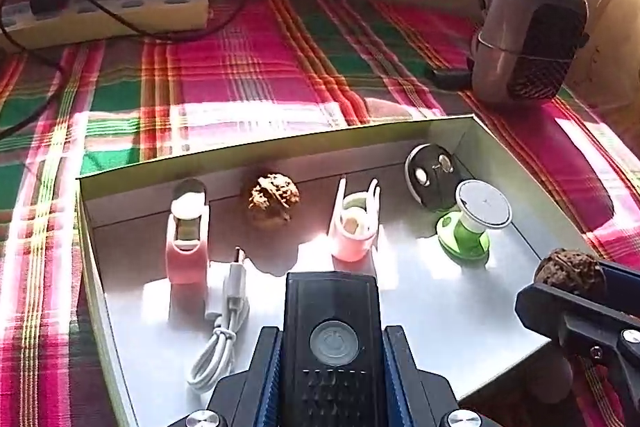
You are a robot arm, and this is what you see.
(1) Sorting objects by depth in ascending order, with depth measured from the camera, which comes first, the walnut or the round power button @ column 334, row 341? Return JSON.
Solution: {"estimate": "the round power button"}
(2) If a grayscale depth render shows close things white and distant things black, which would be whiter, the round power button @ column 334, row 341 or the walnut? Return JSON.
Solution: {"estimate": "the round power button"}
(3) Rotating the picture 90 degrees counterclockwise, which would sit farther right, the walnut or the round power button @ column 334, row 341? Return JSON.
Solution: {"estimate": "the round power button"}
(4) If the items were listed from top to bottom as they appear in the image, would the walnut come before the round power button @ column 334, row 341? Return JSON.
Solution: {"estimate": "yes"}
